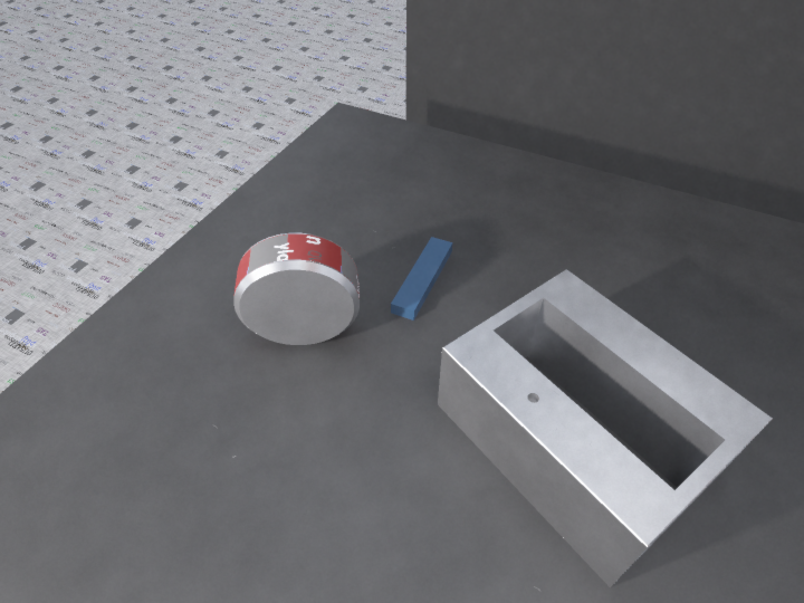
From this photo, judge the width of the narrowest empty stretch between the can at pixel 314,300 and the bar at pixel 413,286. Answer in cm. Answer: 3
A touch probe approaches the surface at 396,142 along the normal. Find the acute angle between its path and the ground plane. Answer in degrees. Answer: 90
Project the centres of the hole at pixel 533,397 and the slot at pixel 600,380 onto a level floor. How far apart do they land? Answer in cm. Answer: 4
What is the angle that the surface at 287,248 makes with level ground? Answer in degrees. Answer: 2
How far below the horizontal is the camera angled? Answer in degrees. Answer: 48
